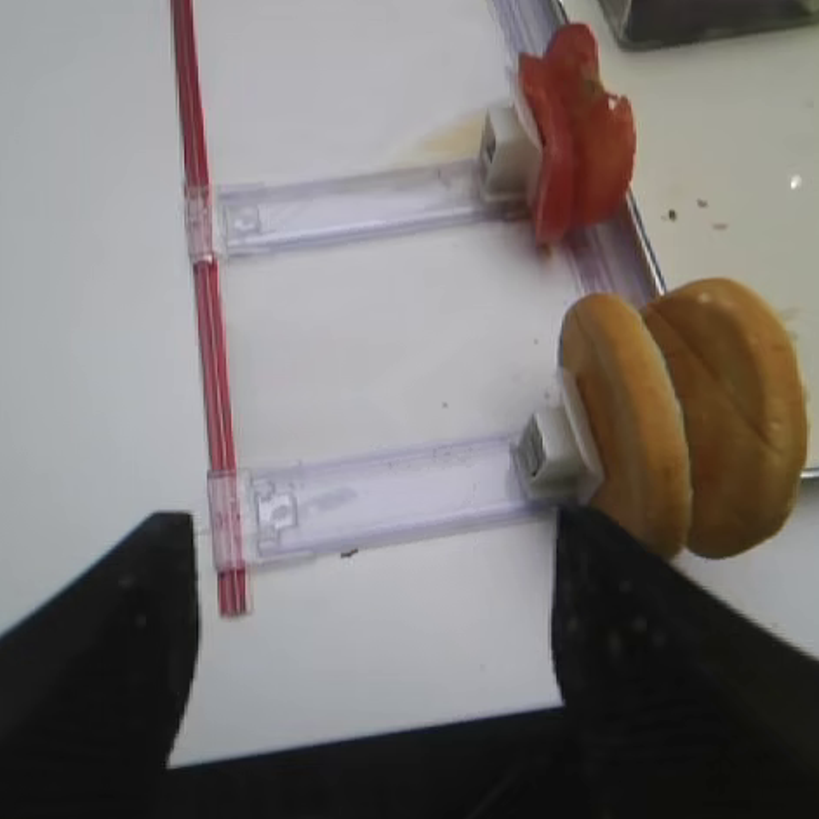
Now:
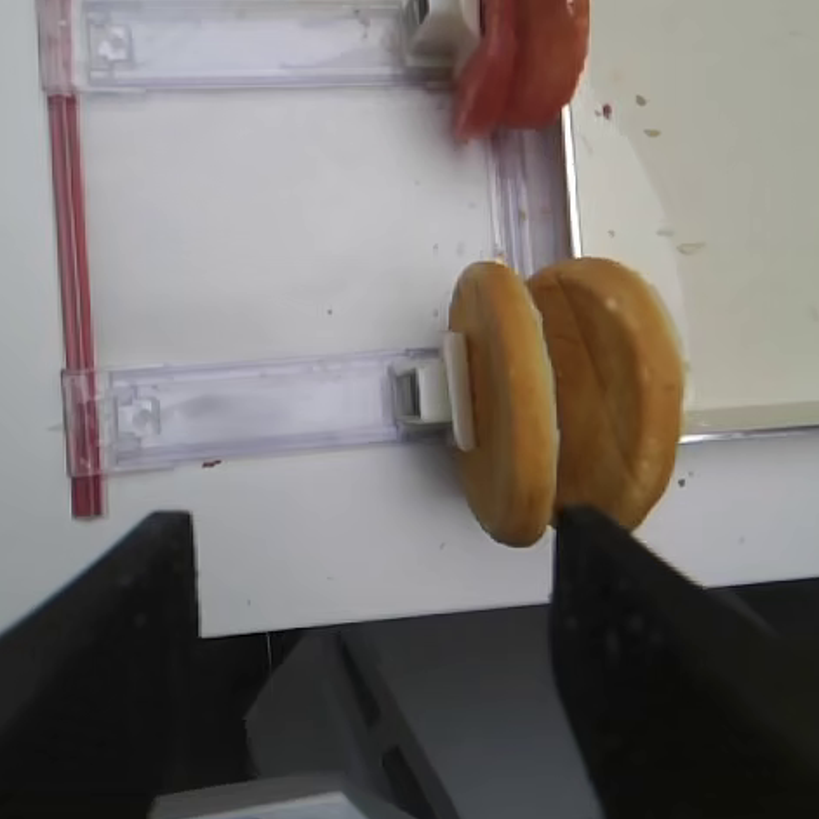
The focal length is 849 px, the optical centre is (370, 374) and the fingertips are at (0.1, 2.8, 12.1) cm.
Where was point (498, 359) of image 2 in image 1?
[606, 357]
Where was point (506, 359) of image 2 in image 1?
[614, 347]
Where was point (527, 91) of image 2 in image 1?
[591, 186]
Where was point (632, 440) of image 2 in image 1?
[756, 407]
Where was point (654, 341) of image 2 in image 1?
[753, 314]
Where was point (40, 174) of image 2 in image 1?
[188, 321]
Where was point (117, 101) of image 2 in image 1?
[250, 261]
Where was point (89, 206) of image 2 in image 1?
[229, 343]
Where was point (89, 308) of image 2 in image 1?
[231, 422]
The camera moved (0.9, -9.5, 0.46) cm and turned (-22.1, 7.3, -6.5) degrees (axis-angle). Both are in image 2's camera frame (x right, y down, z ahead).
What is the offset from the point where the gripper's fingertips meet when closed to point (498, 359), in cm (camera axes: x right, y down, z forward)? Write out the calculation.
Match in image 1: (606, 357)
Lens distortion: small
Corrected for the turn = (606, 357) rotated by (22.1, -7.3, 6.5) degrees = (526, 39)
Parallax in y = 39 - 359 = -320 px
Pixels from centre = 39 - 374 = -335 px
Depth = (focal length * move down - pixels from centre * move ahead) / parallax = (849 * (-9.5) - (-335) * 0.46) / (-320) = (-8065.5 - (-154.1)) / (-320) = -7911.4 / (-320) = 24.7 cm
Right of the camera = (x - centre x) * depth / focal length = (498 - 370) * 24.7 / 849 = 3.7 cm
Down from the camera = (y - centre y) * depth / focal length = (359 - 374) * 24.7 / 849 = -0.4 cm
Offset = (right, down, depth) - fingertips = (3.7, -0.4, 24.7) - (0.1, 2.8, 12.1) = (3.6, -3.2, 12.6) cm
If I closed now, would that point be between the fingertips? no
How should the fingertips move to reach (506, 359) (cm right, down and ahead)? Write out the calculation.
Match in image 1: (614, 347)
Lens distortion: small
Corrected for the turn = (614, 347) rotated by (22.1, -7.3, 6.5) degrees = (536, 29)
Parallax in y = 29 - 359 = -330 px
Pixels from centre = 29 - 374 = -345 px
Depth = (focal length * move down - pixels from centre * move ahead) / parallax = (849 * (-9.5) - (-345) * 0.46) / (-330) = (-8065.5 - (-158.7)) / (-330) = -7906.8 / (-330) = 24.0 cm
Right of the camera = (x - centre x) * depth / focal length = (506 - 370) * 24.0 / 849 = 3.8 cm
Down from the camera = (y - centre y) * depth / focal length = (359 - 374) * 24.0 / 849 = -0.4 cm
Offset = (right, down, depth) - fingertips = (3.8, -0.4, 24.0) - (0.1, 2.8, 12.1) = (3.7, -3.2, 11.9) cm
If I closed now, would that point be between the fingertips? no
